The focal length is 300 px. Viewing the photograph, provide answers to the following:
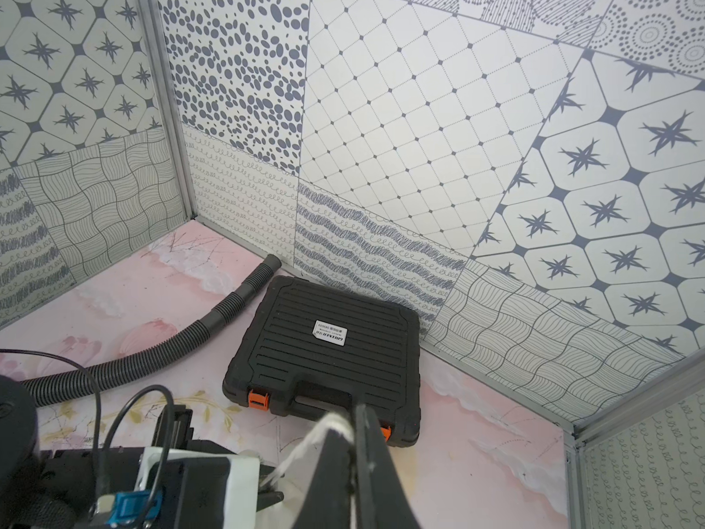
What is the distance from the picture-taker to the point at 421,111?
49.6cm

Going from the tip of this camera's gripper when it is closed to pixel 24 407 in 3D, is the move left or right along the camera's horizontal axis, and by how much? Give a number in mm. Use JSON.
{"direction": "left", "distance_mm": 154}

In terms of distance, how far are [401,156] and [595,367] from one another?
55.3 centimetres

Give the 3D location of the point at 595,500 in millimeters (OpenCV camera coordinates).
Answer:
(494, 445, 612)

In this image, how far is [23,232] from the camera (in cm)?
60.1

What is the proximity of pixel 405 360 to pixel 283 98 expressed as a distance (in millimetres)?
565

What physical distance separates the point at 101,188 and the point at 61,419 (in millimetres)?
470

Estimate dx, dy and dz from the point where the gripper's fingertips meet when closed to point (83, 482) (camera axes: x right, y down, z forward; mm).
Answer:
(-161, 72, 81)

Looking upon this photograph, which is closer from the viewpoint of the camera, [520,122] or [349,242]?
[520,122]

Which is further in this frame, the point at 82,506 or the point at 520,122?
the point at 520,122

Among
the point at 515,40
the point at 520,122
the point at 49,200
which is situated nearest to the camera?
the point at 515,40

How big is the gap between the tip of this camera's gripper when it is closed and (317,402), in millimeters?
526

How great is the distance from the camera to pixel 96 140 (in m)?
0.65

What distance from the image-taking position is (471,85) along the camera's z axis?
44.5 cm

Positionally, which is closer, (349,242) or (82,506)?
(82,506)

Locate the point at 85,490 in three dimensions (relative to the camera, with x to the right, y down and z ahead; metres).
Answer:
(-0.157, 0.124, 0.176)

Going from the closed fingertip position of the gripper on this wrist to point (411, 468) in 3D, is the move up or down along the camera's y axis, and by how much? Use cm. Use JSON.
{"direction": "down", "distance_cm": 30.5}

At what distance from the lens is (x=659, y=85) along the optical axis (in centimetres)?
35.7

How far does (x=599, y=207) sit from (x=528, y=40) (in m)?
0.25

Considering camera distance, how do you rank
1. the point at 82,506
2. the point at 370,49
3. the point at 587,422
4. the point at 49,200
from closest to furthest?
1. the point at 82,506
2. the point at 370,49
3. the point at 49,200
4. the point at 587,422

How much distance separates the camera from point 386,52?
473 mm

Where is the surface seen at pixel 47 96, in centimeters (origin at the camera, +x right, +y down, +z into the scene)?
(-57.8, -29.7, 54.9)

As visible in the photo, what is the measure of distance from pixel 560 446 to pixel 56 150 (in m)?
1.20

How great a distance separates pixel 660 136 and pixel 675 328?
0.31 metres

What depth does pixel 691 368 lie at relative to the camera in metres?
0.51

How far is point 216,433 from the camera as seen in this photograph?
1.767ft

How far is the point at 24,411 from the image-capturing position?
13.9 centimetres
